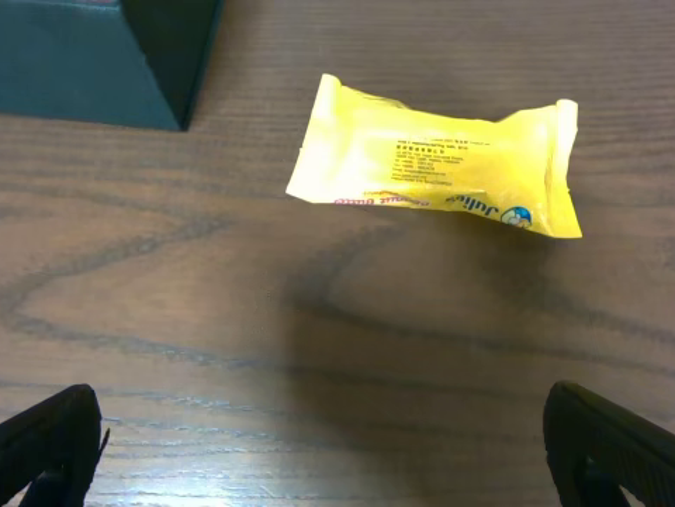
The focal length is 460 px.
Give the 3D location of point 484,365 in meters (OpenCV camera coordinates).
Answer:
(0.062, 0.048, 0.197)

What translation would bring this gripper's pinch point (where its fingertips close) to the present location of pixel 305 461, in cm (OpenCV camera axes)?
(-0.8, 4.9, 8.8)

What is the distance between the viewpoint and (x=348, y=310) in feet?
0.666

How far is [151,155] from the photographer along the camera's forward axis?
0.225 meters

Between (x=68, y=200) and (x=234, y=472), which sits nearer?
(x=234, y=472)

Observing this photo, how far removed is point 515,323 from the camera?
204mm

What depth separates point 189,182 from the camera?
22.1 cm

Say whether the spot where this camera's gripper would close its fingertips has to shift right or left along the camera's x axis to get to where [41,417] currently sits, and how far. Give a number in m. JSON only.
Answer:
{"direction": "left", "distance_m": 0.047}

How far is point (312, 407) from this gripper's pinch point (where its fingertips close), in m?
0.099

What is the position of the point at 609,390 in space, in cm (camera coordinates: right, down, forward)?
(11.4, 5.7, 19.6)

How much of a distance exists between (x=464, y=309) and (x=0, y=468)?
6.88 inches

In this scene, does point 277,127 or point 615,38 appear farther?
point 615,38

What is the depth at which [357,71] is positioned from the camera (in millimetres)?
246

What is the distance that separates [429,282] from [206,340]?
4.04 inches

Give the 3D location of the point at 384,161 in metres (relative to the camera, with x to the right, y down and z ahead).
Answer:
(0.021, -0.041, 0.204)

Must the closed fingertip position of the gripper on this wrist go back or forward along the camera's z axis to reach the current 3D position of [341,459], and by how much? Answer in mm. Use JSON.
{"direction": "forward", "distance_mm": 89}

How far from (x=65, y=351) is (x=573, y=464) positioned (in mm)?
195

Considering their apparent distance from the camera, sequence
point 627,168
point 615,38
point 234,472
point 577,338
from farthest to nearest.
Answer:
point 615,38 > point 627,168 > point 577,338 > point 234,472

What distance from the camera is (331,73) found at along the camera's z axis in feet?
0.803

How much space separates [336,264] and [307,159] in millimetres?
50

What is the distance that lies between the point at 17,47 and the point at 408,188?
17.3 cm

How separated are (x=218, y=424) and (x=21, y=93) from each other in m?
0.182

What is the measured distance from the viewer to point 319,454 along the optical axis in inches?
7.23

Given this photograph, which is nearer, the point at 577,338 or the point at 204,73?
the point at 577,338

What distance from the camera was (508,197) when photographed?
19.8cm

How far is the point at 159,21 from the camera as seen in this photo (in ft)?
0.617

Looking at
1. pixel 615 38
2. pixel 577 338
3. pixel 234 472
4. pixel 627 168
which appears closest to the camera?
pixel 234 472
